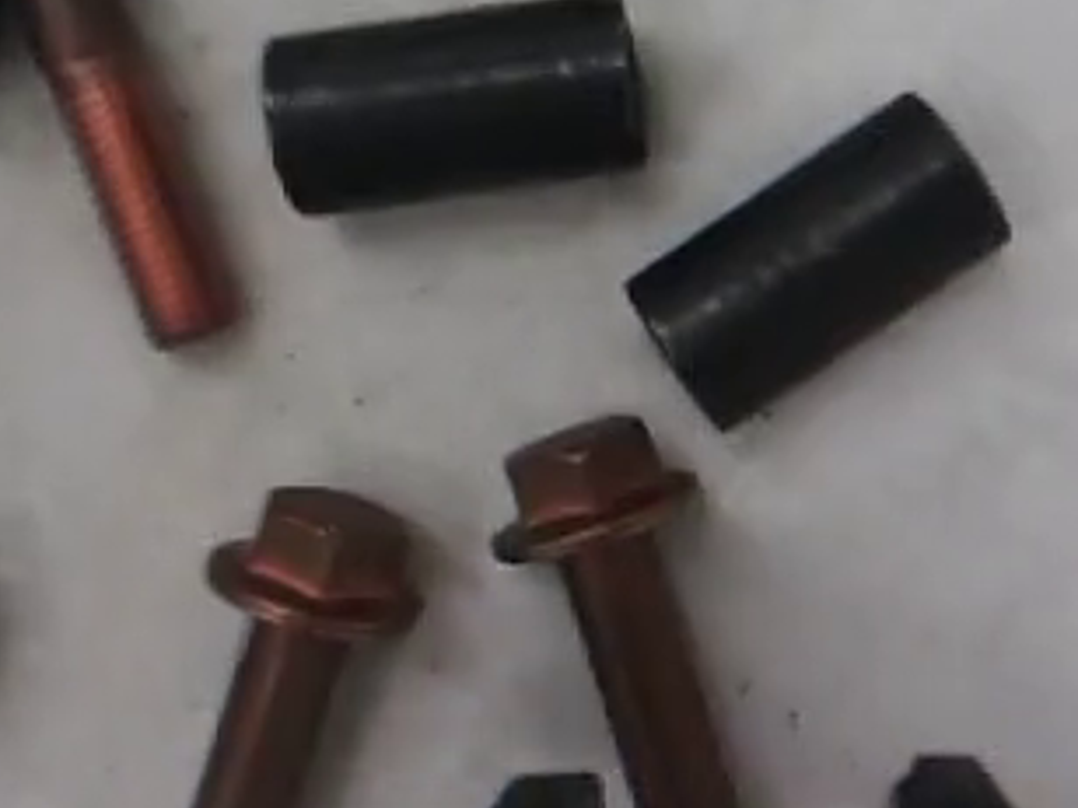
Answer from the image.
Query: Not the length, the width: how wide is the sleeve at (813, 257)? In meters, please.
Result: It's about 0.016 m across.
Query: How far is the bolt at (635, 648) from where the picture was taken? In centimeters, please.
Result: I'd say 15.6 cm.
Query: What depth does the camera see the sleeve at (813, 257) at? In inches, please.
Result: 5.9 in, roughly.
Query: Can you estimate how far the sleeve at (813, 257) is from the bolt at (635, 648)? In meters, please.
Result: Around 0.039 m, point to point.
